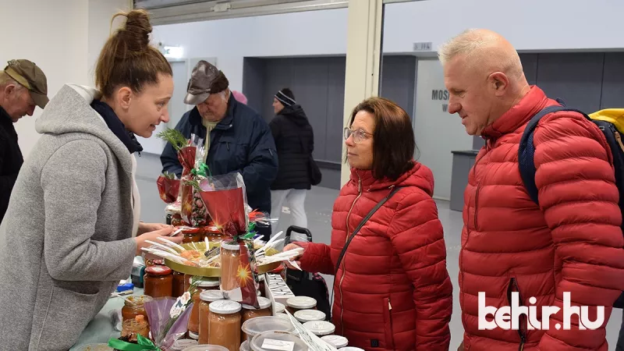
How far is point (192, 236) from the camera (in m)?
2.12
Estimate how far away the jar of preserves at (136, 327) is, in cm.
155.3
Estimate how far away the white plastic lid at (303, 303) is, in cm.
166.6
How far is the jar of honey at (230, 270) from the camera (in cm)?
142.5
